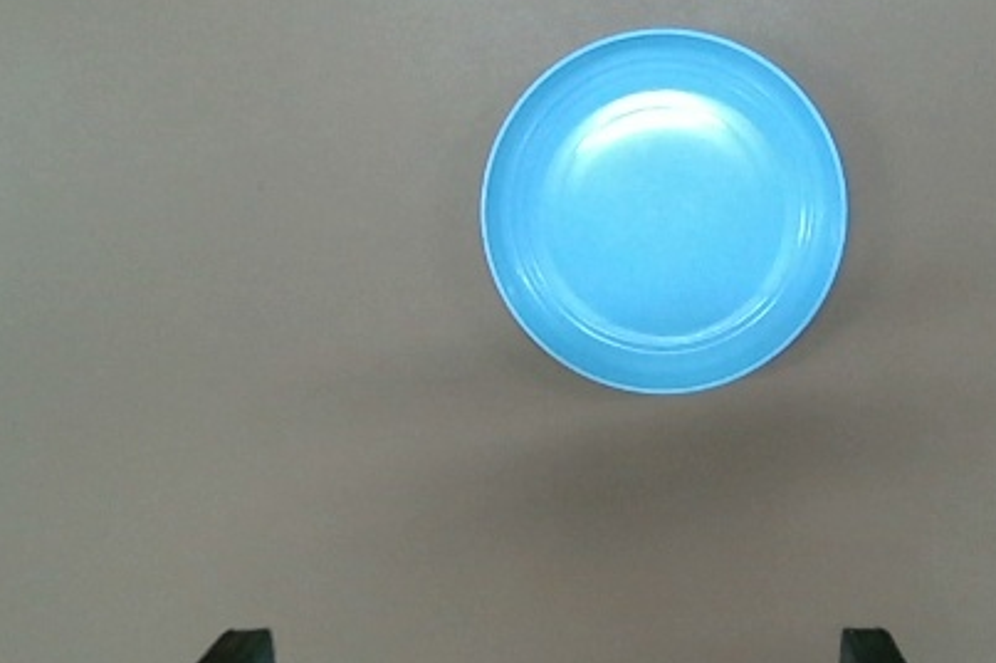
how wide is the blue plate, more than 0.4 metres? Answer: No.
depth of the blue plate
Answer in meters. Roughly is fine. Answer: Roughly 0.54 metres.
